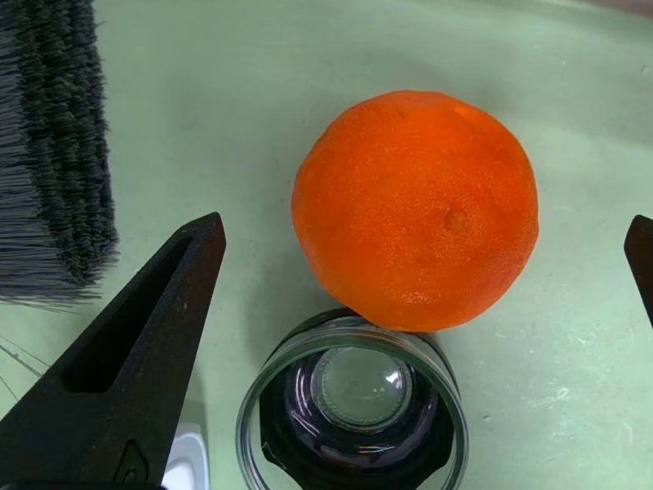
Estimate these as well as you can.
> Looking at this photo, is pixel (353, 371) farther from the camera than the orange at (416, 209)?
Yes
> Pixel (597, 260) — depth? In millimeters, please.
Around 194 mm
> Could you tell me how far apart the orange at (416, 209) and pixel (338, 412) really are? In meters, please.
Around 0.120 m
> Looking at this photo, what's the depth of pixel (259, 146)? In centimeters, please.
Around 20.7 cm
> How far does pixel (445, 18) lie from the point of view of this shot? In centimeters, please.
Around 18.8 cm
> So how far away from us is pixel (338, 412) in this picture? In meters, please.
Around 0.221 m
